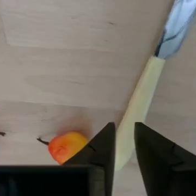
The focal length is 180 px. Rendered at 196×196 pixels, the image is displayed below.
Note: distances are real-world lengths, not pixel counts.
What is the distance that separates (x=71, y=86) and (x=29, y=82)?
0.033 m

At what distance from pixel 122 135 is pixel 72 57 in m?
0.071

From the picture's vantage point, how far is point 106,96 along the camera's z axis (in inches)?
5.40

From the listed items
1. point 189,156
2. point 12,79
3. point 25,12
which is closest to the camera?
point 189,156

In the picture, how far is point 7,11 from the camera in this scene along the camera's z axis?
0.387ft

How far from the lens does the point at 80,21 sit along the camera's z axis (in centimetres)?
11.4

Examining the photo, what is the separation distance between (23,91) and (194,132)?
5.69 inches

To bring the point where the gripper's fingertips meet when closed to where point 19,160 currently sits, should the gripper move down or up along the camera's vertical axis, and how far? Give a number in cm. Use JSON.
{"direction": "down", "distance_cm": 4.5}

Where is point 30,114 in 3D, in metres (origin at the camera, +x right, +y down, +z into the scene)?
(-0.058, 0.015, 0.156)

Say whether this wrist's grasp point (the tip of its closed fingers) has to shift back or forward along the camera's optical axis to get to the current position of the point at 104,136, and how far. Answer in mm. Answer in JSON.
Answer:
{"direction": "back", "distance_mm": 25}

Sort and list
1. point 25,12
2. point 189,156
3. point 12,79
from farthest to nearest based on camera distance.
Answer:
point 12,79 → point 25,12 → point 189,156

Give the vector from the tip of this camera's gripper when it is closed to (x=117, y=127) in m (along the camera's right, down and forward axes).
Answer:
(0.000, 0.005, 0.040)

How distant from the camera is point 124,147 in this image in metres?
0.140

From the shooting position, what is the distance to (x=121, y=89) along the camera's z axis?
0.133 m

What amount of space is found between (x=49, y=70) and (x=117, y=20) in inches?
2.40

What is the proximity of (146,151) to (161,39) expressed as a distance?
7.3 cm

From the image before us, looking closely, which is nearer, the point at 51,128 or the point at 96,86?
the point at 96,86

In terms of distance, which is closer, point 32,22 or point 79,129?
point 32,22

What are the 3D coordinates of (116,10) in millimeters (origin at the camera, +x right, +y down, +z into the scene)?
(11, -54, 108)

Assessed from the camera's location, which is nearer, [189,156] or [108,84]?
[189,156]

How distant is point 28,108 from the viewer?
0.153m

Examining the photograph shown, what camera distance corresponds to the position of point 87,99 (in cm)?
14.1

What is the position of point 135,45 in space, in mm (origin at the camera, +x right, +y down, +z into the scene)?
(25, -35, 117)

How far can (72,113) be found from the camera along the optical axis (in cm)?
14.9

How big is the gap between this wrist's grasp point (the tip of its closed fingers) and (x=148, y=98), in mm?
37

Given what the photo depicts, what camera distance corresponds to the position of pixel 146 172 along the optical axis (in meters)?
0.080
